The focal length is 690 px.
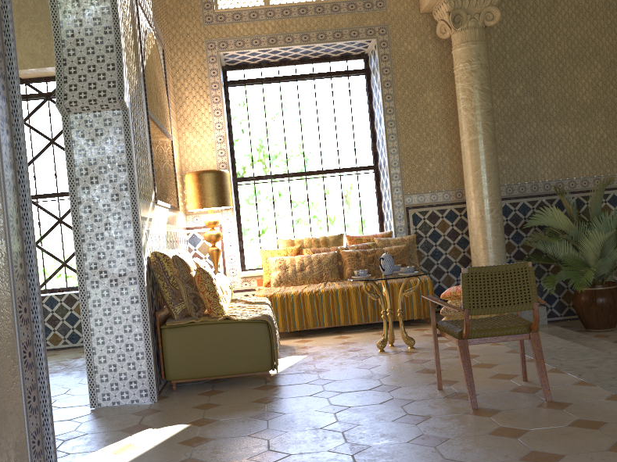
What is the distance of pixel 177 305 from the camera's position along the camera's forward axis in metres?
7.82

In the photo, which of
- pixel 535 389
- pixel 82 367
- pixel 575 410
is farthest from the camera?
pixel 82 367

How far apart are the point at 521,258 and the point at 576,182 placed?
1683 mm

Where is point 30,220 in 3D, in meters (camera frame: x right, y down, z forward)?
(-1.52, -0.06, 3.74)

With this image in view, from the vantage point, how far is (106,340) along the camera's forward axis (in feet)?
23.5

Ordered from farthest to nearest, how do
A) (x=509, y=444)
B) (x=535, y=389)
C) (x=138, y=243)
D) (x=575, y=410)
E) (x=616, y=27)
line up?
(x=616, y=27) → (x=138, y=243) → (x=535, y=389) → (x=575, y=410) → (x=509, y=444)

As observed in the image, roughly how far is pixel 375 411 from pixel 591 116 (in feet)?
28.8

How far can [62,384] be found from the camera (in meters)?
8.71

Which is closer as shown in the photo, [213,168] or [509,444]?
[509,444]

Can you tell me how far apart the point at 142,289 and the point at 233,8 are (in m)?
6.82

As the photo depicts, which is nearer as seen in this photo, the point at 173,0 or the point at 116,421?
the point at 116,421

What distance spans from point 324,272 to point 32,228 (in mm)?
8030

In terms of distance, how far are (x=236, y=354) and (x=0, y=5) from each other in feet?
15.6

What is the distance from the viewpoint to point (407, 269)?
8852mm

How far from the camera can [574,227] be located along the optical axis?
11.3 metres

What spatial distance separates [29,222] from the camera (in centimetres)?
374

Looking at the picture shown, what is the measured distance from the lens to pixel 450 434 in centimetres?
529

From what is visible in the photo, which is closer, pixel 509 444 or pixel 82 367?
pixel 509 444

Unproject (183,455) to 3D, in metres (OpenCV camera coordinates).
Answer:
(-0.97, 1.74, 5.29)

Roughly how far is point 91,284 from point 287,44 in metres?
6.74

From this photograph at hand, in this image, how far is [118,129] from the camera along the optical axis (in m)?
7.20

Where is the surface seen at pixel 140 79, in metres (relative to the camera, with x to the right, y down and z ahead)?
(-2.06, -1.85, 8.43)

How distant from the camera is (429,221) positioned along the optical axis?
12493 mm
